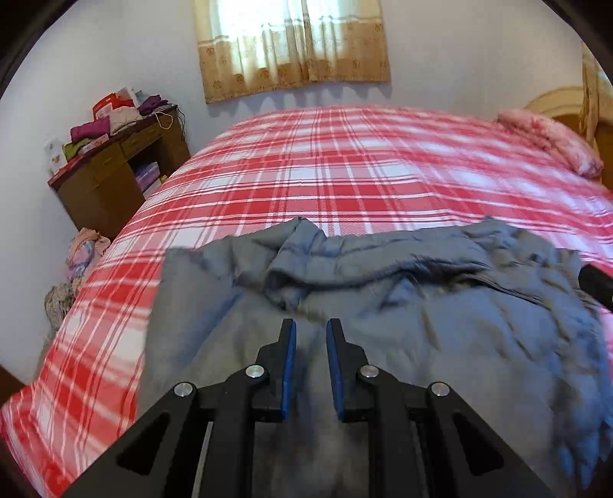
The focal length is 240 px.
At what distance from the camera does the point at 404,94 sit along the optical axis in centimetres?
150.3

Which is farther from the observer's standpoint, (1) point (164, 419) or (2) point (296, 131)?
(2) point (296, 131)

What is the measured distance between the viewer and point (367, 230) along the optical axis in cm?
27.2

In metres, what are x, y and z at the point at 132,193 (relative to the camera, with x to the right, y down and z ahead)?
(-1.195, -0.474, 1.210)

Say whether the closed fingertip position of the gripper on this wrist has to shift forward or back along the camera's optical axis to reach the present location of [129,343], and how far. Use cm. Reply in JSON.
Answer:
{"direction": "forward", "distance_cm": 5.5}

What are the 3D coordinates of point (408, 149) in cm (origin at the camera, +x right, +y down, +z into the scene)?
(23.1, -26.4, 46.1)

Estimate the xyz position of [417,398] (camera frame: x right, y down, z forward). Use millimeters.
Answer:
(37, 46, 64)

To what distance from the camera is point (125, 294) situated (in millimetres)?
237

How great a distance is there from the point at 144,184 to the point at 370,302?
1.868m

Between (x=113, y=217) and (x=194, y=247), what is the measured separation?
135.8 centimetres

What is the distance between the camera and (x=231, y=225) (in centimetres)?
31.0

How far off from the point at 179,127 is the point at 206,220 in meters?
2.040

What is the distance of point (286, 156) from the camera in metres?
0.480

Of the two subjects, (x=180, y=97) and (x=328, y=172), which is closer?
(x=328, y=172)

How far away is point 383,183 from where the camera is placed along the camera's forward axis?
0.351 metres

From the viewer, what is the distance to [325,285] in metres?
0.163

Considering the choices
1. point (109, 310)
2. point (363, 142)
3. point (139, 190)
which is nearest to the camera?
point (109, 310)

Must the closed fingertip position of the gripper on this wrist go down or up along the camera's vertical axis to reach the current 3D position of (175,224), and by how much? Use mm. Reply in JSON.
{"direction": "up", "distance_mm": 98}

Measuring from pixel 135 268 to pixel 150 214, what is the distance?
0.566 ft

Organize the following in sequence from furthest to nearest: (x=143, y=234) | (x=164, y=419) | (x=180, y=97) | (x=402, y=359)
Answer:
(x=180, y=97) → (x=143, y=234) → (x=402, y=359) → (x=164, y=419)

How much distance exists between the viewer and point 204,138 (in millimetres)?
1847

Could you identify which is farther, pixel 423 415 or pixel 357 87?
pixel 357 87

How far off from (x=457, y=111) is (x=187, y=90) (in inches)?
97.11

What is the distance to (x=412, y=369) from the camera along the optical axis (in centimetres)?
12.7

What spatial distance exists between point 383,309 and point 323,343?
0.156ft

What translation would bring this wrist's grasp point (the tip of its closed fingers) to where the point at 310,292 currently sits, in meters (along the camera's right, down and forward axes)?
(0.001, -0.014, 0.035)

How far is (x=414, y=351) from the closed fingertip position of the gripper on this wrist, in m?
0.074
